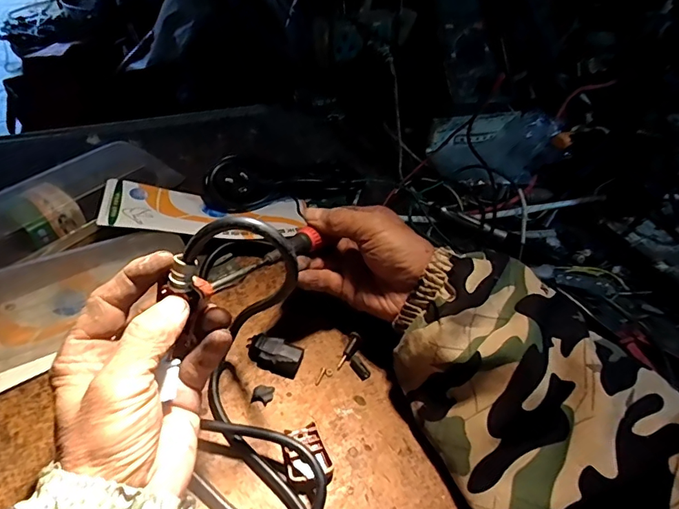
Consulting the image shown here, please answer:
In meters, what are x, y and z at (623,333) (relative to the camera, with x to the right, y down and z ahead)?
(0.261, 0.073, 0.426)

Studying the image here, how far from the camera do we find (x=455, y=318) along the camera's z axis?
1.044 ft

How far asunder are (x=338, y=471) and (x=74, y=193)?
361 mm

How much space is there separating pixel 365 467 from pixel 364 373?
2.95 inches

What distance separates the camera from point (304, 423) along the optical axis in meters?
0.35

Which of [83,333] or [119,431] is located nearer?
[119,431]

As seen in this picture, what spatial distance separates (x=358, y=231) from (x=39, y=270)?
10.46 inches

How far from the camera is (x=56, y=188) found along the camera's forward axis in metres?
0.45

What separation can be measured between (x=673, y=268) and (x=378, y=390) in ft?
1.09

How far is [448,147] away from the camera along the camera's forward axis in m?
0.64

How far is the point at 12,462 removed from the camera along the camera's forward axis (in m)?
0.31

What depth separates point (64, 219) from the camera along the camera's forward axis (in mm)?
445

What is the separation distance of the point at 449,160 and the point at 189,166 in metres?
0.32

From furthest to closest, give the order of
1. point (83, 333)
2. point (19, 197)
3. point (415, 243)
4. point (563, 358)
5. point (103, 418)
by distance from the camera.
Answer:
1. point (19, 197)
2. point (415, 243)
3. point (563, 358)
4. point (83, 333)
5. point (103, 418)

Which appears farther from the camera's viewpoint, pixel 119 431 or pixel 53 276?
pixel 53 276

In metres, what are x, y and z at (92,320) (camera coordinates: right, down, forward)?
(-0.137, 0.037, 0.258)

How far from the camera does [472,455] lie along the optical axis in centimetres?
30.8

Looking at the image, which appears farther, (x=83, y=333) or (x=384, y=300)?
(x=384, y=300)

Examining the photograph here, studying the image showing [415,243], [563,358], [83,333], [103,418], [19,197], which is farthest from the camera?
[19,197]

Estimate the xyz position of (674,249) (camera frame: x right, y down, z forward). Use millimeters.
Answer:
(353, -5, 489)

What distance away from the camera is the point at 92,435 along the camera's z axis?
0.718 ft

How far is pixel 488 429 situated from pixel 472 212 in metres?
0.28

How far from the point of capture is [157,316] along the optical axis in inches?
9.76
